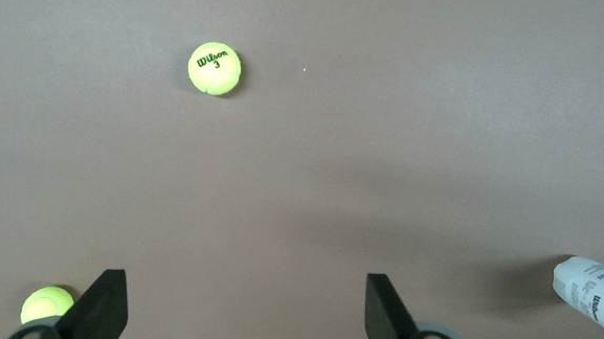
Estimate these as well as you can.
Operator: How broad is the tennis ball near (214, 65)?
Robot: around 67 mm
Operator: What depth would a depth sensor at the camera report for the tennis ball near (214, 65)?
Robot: around 510 mm
